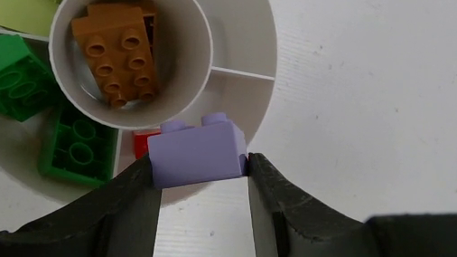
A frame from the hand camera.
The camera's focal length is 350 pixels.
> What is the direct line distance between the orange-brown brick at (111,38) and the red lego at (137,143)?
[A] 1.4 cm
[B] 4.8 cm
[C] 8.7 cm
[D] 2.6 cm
[C]
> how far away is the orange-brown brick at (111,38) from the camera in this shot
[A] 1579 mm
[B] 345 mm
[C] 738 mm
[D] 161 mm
[D]
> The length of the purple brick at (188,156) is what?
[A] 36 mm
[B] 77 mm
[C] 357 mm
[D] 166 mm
[A]
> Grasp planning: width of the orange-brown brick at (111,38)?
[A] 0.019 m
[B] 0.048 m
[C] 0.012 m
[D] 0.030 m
[D]
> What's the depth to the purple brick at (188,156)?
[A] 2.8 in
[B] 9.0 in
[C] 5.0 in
[C]
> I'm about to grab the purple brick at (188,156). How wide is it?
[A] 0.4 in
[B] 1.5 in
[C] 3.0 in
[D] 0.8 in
[D]
